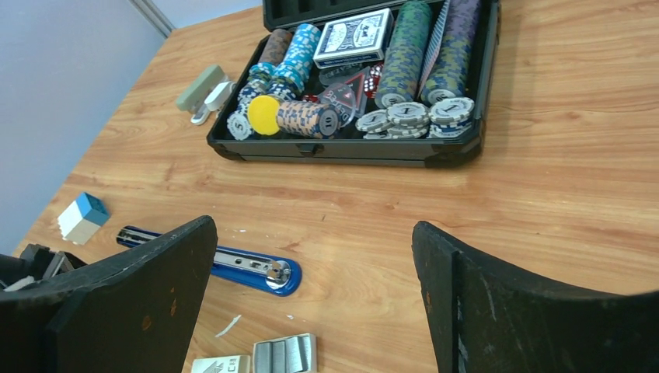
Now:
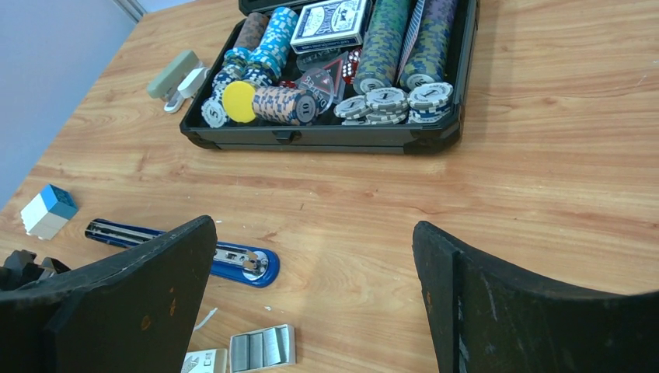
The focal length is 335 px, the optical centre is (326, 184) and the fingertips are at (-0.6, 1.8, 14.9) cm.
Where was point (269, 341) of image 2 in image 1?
[291, 349]
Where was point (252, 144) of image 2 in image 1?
[275, 155]
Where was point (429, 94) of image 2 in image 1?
[450, 109]
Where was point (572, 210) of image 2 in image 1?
[597, 226]
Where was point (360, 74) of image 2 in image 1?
[382, 89]
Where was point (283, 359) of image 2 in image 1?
[305, 367]
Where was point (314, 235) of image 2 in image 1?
[335, 245]
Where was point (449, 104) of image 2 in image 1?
[470, 119]
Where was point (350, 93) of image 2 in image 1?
[372, 107]
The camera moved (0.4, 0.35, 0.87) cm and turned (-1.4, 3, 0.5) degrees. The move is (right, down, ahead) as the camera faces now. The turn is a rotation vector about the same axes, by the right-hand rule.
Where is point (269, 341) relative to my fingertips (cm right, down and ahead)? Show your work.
Same point in image 1: (291, 349)
Lens distortion: small
Corrected for the turn = (291, 349) rotated by (1.4, -3, -0.5) degrees = (275, 340)
Disparity in x = 275 − 269 = 6 px, too small to triangulate
Depth by eye ≈ 27.4 cm
Right of the camera = (x − centre x) × depth / focal length = (269 − 326) × 27.4 / 335 = -4.7 cm
Down from the camera = (y − centre y) × depth / focal length = (341 − 184) × 27.4 / 335 = 12.8 cm
From the fingertips = (right, down, depth) − fingertips = (-4.7, 12.8, 27.4) − (-0.6, 1.8, 14.9) = (-4.1, 11.0, 12.5) cm
Would closing now pinch that exact spot? no
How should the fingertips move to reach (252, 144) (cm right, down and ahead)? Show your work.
Same point in image 1: (275, 155)
Lens distortion: small
Corrected for the turn = (275, 155) rotated by (1.4, -3, -0.5) degrees = (256, 147)
Disparity in x = 256 − 252 = 4 px, too small to triangulate
Depth by eye ≈ 39.0 cm
Right of the camera = (x − centre x) × depth / focal length = (252 − 326) × 39.0 / 335 = -8.6 cm
Down from the camera = (y − centre y) × depth / focal length = (144 − 184) × 39.0 / 335 = -4.7 cm
From the fingertips = (right, down, depth) − fingertips = (-8.6, -4.7, 39.0) − (-0.6, 1.8, 14.9) = (-8.0, -6.5, 24.1) cm
Would closing now pinch that exact spot? no
